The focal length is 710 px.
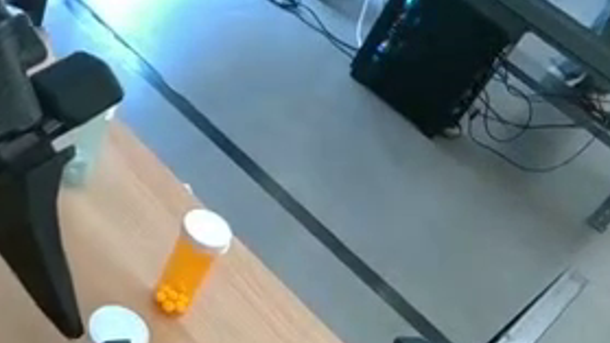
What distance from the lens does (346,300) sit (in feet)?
6.53

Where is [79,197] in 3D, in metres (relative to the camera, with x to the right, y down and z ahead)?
(-0.140, 0.016, 0.428)

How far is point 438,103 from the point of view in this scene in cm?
305.7

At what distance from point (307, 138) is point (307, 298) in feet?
2.69

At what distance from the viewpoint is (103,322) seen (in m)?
0.28

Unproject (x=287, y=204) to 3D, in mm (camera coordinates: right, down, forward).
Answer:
(-60, 105, 2224)

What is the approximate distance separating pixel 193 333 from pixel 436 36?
276.5cm

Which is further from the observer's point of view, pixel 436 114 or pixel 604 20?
pixel 604 20

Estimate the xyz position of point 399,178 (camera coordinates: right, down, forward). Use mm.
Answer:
(333, 30, 2677)

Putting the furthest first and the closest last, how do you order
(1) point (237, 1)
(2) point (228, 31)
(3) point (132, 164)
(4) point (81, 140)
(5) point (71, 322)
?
(1) point (237, 1)
(2) point (228, 31)
(3) point (132, 164)
(4) point (81, 140)
(5) point (71, 322)

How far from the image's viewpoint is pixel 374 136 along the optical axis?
2837 mm

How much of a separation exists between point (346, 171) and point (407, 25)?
83.5 cm

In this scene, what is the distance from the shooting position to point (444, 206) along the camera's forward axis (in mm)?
2649

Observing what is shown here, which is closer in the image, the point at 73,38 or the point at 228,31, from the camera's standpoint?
the point at 73,38

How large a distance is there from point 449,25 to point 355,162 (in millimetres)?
756

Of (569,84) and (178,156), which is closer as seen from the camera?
(178,156)

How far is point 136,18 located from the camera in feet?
8.96

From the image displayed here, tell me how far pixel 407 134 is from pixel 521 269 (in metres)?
0.73

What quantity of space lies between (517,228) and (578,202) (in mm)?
535

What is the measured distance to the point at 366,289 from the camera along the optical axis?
6.794 feet

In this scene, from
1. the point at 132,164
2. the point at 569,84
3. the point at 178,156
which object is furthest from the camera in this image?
the point at 569,84

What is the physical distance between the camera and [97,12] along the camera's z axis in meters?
2.64

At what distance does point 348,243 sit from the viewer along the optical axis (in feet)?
7.27
